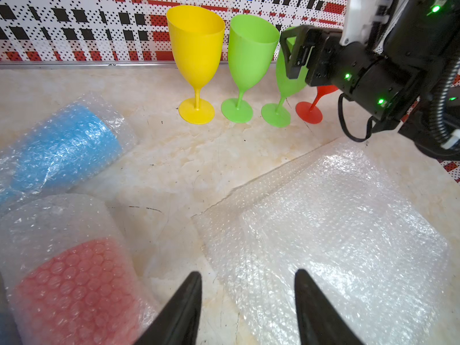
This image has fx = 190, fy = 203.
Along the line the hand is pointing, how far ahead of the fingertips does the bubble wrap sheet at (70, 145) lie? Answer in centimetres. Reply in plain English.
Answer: Projected onto the approach axis, the distance from the fingertips to the bubble wrap sheet at (70, 145) comes to 17 cm.
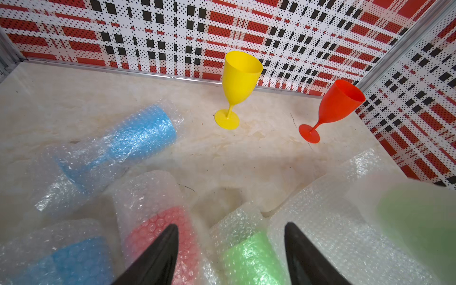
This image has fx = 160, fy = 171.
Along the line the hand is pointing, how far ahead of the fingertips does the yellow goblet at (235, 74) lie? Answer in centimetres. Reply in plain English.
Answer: Projected onto the approach axis, the distance from the fingertips to the yellow goblet at (235, 74) comes to 29 cm.
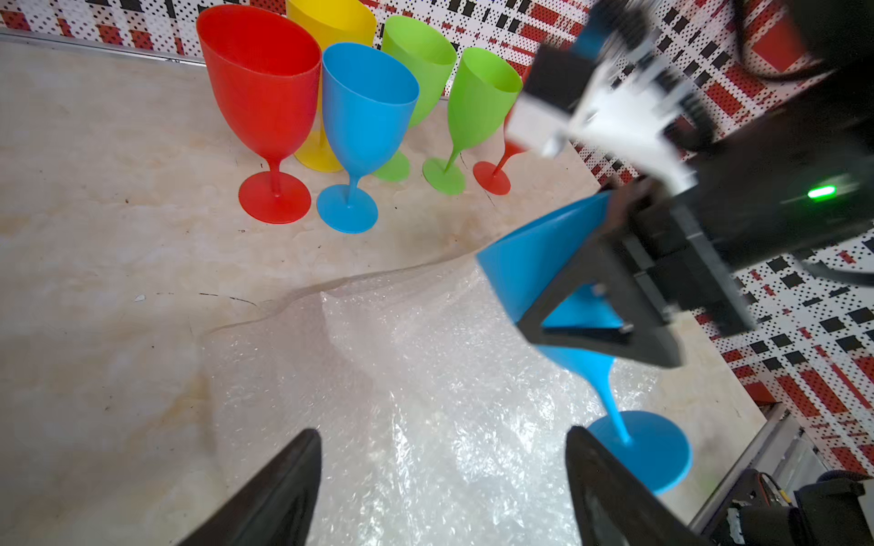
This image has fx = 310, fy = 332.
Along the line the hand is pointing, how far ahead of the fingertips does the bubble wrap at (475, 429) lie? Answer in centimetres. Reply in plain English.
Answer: Projected onto the approach axis, the distance from the fingertips to the bubble wrap at (475, 429) comes to 14 cm.
